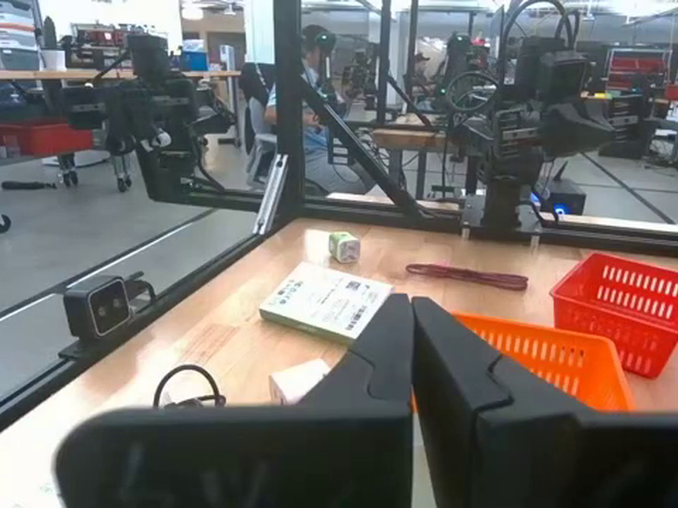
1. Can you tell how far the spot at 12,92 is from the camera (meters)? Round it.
2.95 meters
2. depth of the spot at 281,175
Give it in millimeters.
765 millimeters
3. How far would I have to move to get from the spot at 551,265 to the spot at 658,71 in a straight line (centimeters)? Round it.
407 centimeters
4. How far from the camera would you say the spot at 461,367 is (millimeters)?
72 millimeters
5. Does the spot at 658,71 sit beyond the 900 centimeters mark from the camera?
No
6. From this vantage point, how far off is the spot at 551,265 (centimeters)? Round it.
63 centimeters
